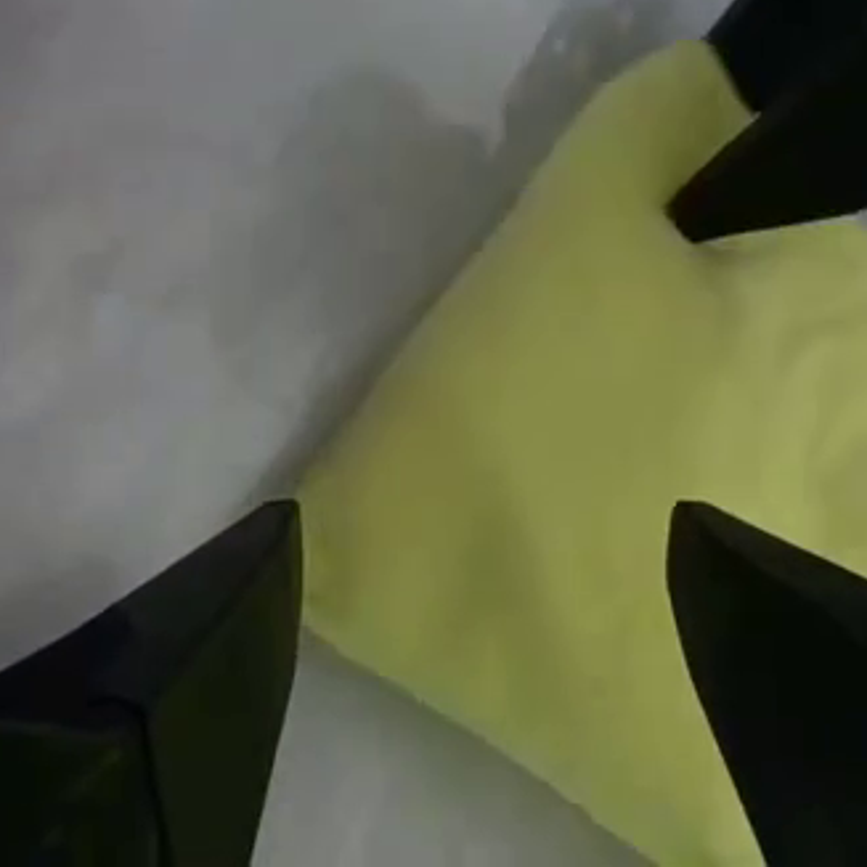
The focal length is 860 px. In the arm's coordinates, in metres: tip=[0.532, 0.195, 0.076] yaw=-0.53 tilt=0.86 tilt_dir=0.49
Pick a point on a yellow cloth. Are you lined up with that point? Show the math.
Yellow cloth: at (637, 372)
Where the gripper would land if lowered straight down: (337, 592)
Offset right in the image ≈ 0.067 m
Offset up in the image ≈ 0.052 m
Image right, in the arm's axes = (cos(yaw), sin(yaw)) = (cos(-0.53), sin(-0.53)) = (0.863, -0.506)
Image up, in the arm's axes = (-sin(yaw), cos(yaw)) = (0.506, 0.863)
Move = offset right × image right + offset up × image up = 0.067 × (0.863, -0.506) + 0.052 × (0.506, 0.863) = (0.084, 0.011) m
New position = tip + move = (0.532, 0.195) + (0.084, 0.011) = (0.616, 0.206) m
Length of the move = √(0.084² + 0.011²) = 0.085 m
Lined up (within 0.02 m)? 0.085 ≥ 0.02, so no
